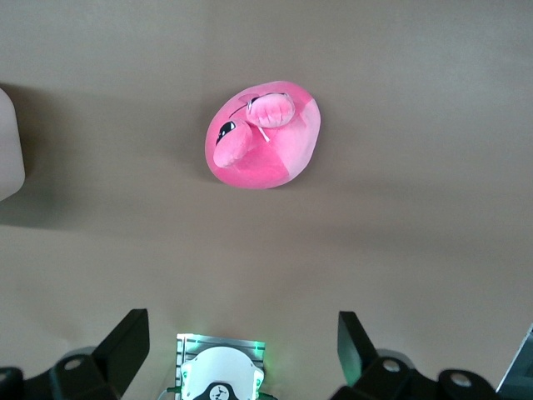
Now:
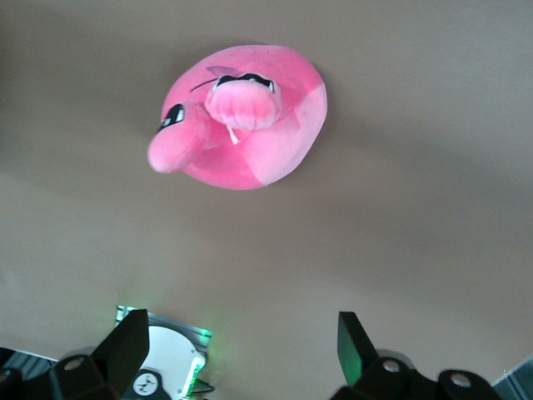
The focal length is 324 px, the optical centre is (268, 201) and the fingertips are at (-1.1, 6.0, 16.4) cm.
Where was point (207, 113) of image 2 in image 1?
[248, 122]
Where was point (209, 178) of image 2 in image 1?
[250, 177]
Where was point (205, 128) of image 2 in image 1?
[250, 129]
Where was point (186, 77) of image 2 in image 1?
[222, 112]
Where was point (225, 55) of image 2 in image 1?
[244, 92]
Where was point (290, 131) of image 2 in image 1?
[300, 128]
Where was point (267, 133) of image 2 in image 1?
[287, 131]
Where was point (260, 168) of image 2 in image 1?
[286, 158]
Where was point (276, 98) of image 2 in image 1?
[291, 101]
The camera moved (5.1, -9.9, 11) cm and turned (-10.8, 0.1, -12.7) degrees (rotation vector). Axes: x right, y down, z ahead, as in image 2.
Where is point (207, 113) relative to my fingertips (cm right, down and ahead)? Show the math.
Match in image 1: (248, 122)
Lens distortion: small
With the camera's turn undone = (248, 122) rotated by (10.8, -0.1, 12.7) degrees = (272, 51)
Shift in x = 272 - 207 = 65 px
Pixels from centre = 272 - 268 = 4 px
Depth = (focal length * move right - pixels from centre * move ahead) / shift = (324 * 5.1 - 4 * 11) / 65 = (1652.4 - 44) / 65 = 1608.4 / 65 = 24.7 cm
Right of the camera = (x - centre x) * depth / focal length = (207 - 268) * 24.7 / 324 = -4.7 cm
Down from the camera = (y - centre y) * depth / focal length = (113 - 201) * 24.7 / 324 = -6.7 cm
Offset = (right, down, depth) - fingertips = (-4.7, -6.7, 24.7) - (-1.1, 6.0, 16.4) = (-3.6, -12.7, 8.3) cm
Between the fingers? no
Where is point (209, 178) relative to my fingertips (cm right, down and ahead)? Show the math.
Match in image 1: (250, 177)
Lens distortion: small
With the camera's turn undone = (250, 177) rotated by (10.8, -0.1, 12.7) degrees = (262, 111)
Shift in y = 111 - 178 = -67 px
Pixels from centre = 111 - 201 = -90 px
Depth = (focal length * move down - pixels from centre * move ahead) / shift = (324 * (-9.9) - (-90) * 11) / (-67) = (-3207.6 - (-990)) / (-67) = -2217.6 / (-67) = 33.1 cm
Right of the camera = (x - centre x) * depth / focal length = (209 - 268) * 33.1 / 324 = -6.0 cm
Down from the camera = (y - centre y) * depth / focal length = (178 - 201) * 33.1 / 324 = -2.3 cm
Offset = (right, down, depth) - fingertips = (-6.0, -2.3, 33.1) - (-1.1, 6.0, 16.4) = (-4.9, -8.3, 16.7) cm
Between the fingers? no
